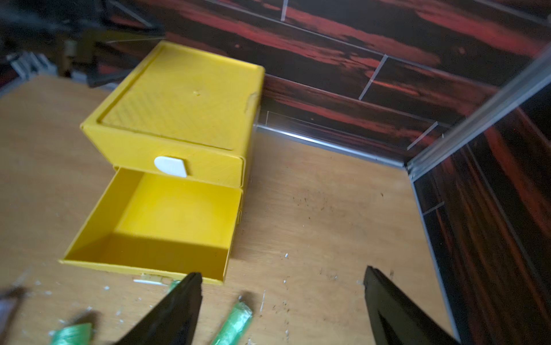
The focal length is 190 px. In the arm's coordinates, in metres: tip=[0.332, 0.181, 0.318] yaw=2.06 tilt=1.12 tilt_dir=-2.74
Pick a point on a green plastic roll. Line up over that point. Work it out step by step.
Green plastic roll: pixel (236, 325)
Where the gripper would land: (247, 313)
Error right in the image ≈ -0.016 m
Error up in the image ≈ -0.014 m
Image right, in the arm's axes = (cos(yaw), sin(yaw)) = (cos(2.06), sin(2.06)) = (-0.470, 0.883)
Image up, in the arm's axes = (-sin(yaw), cos(yaw)) = (-0.883, -0.470)
Move = error right × image right + error up × image up = -0.016 × (-0.470, 0.883) + (-0.014) × (-0.883, -0.470) = (0.020, -0.008) m
New position = tip + move = (0.332, 0.181) + (0.020, -0.008) = (0.352, 0.173) m
Length of the move = √(0.020² + (-0.008)²) = 0.022 m
Already lined up (within 0.02 m)? 0.022 ≥ 0.02, so no
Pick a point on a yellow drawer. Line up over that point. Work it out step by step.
Yellow drawer: pixel (180, 109)
Where the gripper would land: (247, 313)
Error right in the image ≈ -0.124 m
Error up in the image ≈ 0.201 m
Image right, in the arm's axes = (cos(yaw), sin(yaw)) = (cos(2.06), sin(2.06)) = (-0.470, 0.883)
Image up, in the arm's axes = (-sin(yaw), cos(yaw)) = (-0.883, -0.470)
Move = error right × image right + error up × image up = -0.124 × (-0.470, 0.883) + 0.201 × (-0.883, -0.470) = (-0.119, -0.204) m
New position = tip + move = (0.332, 0.181) + (-0.119, -0.204) = (0.213, -0.023) m
Length of the move = √((-0.119)² + (-0.204)²) = 0.236 m
Already lined up (within 0.02 m)? 0.236 ≥ 0.02, so no
